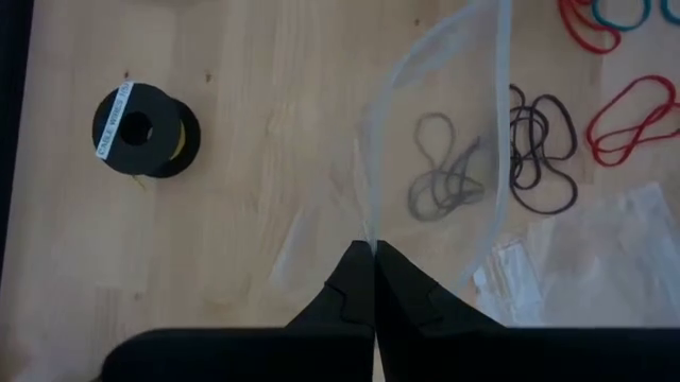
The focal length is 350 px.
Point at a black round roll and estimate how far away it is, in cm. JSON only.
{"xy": [145, 125], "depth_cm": 25.4}
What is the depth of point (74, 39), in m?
0.289
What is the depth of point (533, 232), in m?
0.262
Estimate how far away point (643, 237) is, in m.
0.257
